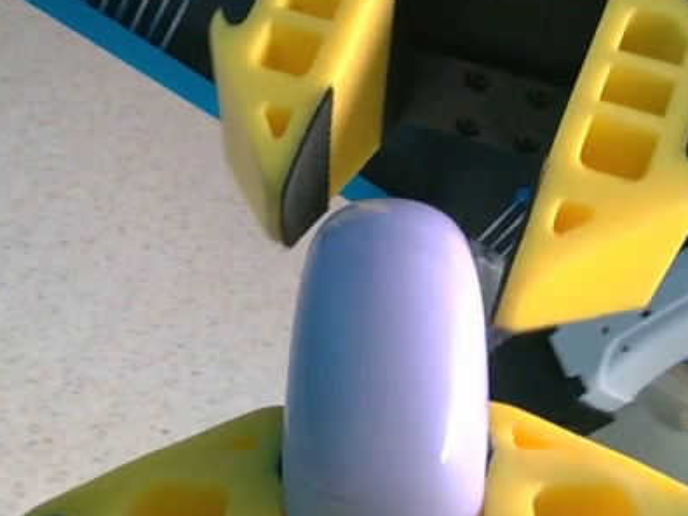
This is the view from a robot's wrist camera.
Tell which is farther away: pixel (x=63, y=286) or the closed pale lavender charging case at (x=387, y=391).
Pixel (x=63, y=286), by depth.

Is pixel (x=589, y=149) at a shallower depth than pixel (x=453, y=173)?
Yes.

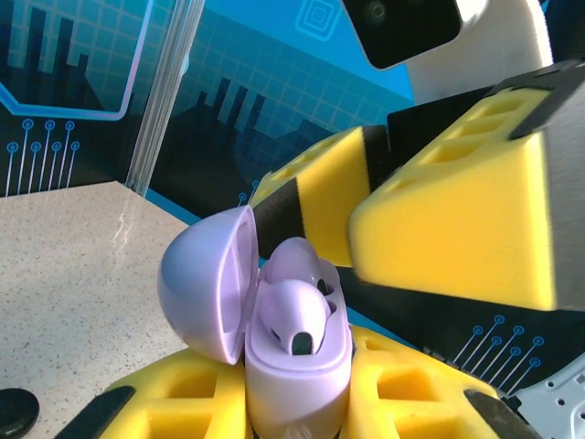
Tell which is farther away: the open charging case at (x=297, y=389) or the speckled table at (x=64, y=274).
The speckled table, by depth.

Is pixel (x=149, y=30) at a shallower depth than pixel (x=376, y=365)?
No.

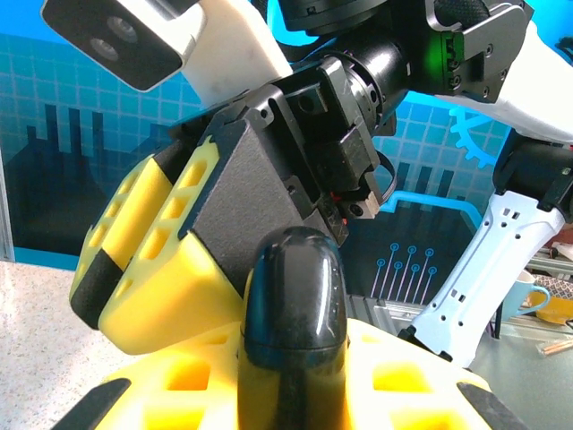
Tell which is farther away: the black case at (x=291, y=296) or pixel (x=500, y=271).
Pixel (x=500, y=271), by depth.

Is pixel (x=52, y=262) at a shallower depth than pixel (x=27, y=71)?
No.

